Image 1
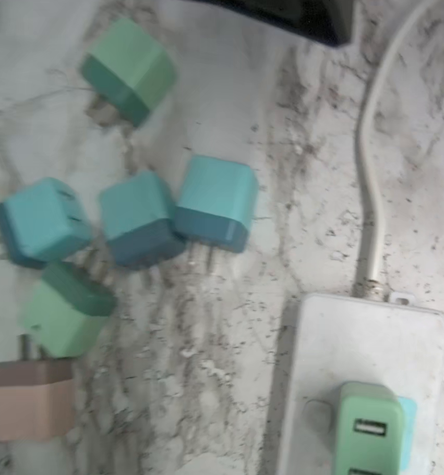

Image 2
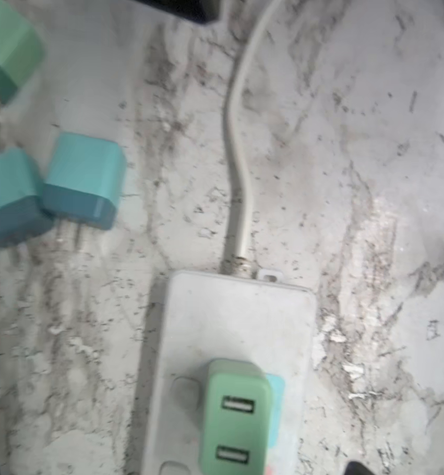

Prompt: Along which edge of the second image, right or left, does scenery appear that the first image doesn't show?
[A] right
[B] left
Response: [A] right

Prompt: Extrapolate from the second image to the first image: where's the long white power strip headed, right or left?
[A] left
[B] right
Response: [B] right

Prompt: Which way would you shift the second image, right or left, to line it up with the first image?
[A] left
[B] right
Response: [B] right

